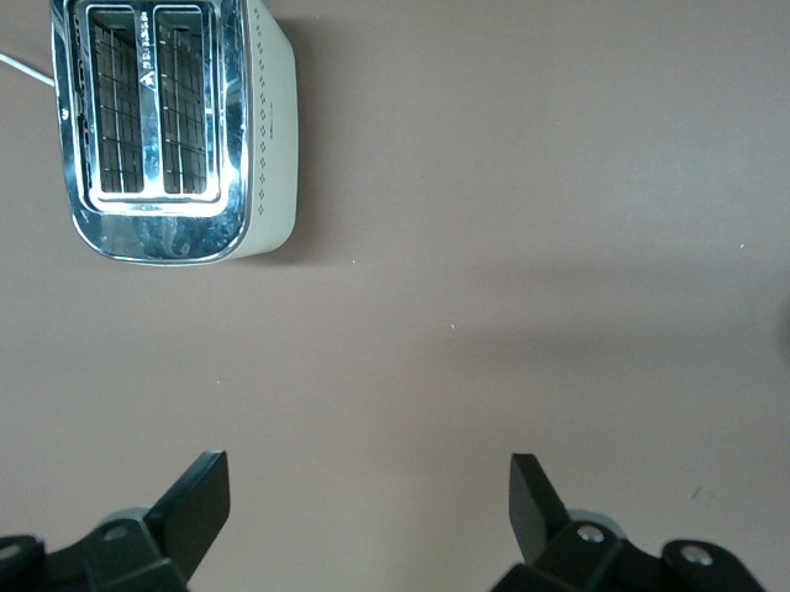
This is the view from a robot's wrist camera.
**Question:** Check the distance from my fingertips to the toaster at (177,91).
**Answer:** About 379 mm.

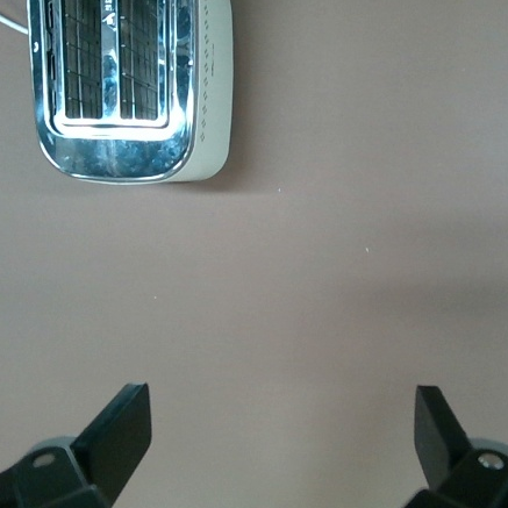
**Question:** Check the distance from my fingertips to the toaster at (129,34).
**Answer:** About 405 mm.

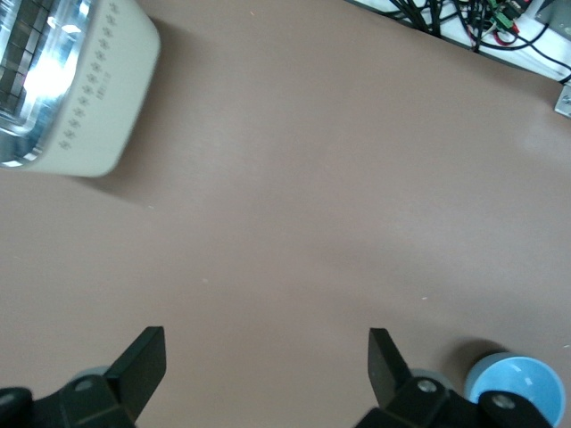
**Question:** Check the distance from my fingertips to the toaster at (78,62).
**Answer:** About 353 mm.

